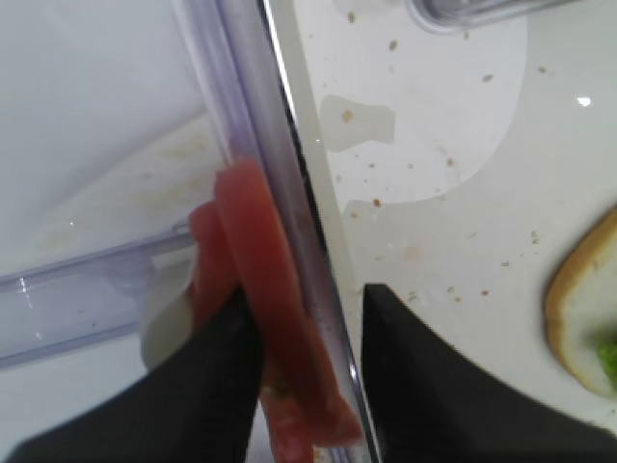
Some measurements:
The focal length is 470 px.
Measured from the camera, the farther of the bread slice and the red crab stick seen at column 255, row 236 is the bread slice.
